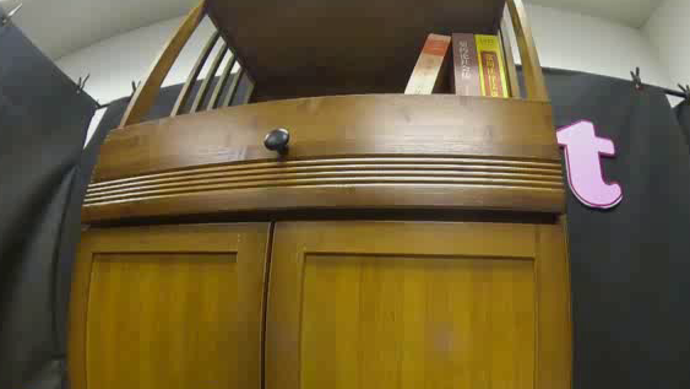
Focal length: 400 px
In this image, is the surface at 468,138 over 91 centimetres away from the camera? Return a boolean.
false
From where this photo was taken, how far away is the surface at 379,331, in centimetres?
33.1 centimetres
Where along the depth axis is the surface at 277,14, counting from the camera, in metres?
0.771 metres
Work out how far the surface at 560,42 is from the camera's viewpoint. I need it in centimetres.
163.2 centimetres
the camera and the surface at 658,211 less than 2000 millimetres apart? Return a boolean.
true
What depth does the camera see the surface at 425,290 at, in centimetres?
33.8 centimetres
